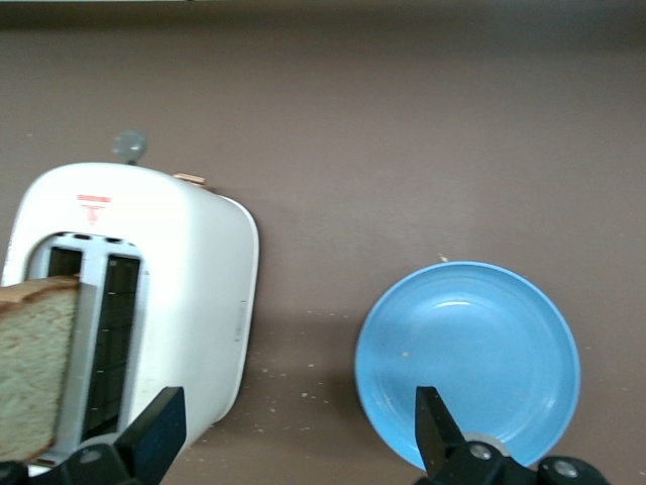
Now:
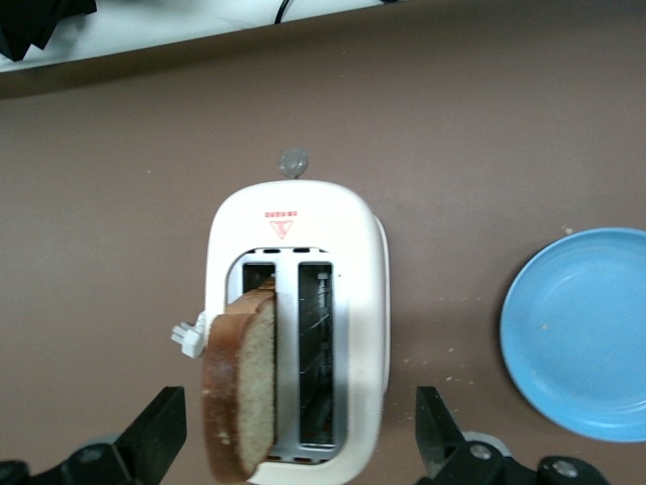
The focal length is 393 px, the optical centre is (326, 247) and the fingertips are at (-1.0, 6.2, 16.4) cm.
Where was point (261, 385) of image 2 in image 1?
[26, 382]
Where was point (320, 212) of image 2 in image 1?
[135, 203]
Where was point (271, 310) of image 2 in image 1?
[66, 300]
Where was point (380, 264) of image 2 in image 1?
[198, 267]
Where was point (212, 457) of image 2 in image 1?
out of view
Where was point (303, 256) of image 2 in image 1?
[113, 246]
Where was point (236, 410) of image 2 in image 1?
out of view
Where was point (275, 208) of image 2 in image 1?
[88, 191]
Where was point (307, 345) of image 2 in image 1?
[120, 343]
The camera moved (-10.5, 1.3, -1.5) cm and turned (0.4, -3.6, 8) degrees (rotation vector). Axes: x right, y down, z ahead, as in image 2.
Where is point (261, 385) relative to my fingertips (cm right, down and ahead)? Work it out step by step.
Match in image 1: (26, 382)
Lens distortion: small
With the camera's turn undone = (26, 382) rotated by (-0.4, 3.6, -8) degrees = (83, 416)
Parallax in x = 83 - 261 = -178 px
Pixels from centre = 83 - 326 = -243 px
Depth = (focal length * move right - pixels from centre * move ahead) / parallax = (393 * (-10.5) - (-243) * (-1.5)) / (-178) = (-4126.5 - 364.5) / (-178) = -4491 / (-178) = 25.2 cm
Right of the camera ~ -4.2 cm
Down from the camera ~ 9.0 cm
Offset = (right, down, depth) - fingertips = (-4.2, 9.0, 25.2) - (-1.0, 6.2, 16.4) = (-3.2, 2.8, 8.8) cm
Between the fingers? no
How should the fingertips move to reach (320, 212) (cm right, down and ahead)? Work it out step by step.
Match in image 1: (135, 203)
Lens distortion: small
With the camera's turn undone = (135, 203) rotated by (-0.4, 3.6, -8) degrees = (161, 232)
Parallax in x = 161 - 320 = -159 px
Pixels from centre = 161 - 326 = -165 px
Depth = (focal length * move right - pixels from centre * move ahead) / parallax = (393 * (-10.5) - (-165) * (-1.5)) / (-159) = (-4126.5 - 247.5) / (-159) = -4374 / (-159) = 27.5 cm
Right of the camera = (x - centre x) * depth / focal length = (320 - 326) * 27.5 / 393 = -0.4 cm
Down from the camera = (y - centre y) * depth / focal length = (212 - 247) * 27.5 / 393 = -2.4 cm
Offset = (right, down, depth) - fingertips = (-0.4, -2.4, 27.5) - (-1.0, 6.2, 16.4) = (0.6, -8.6, 11.1) cm
Between the fingers? no
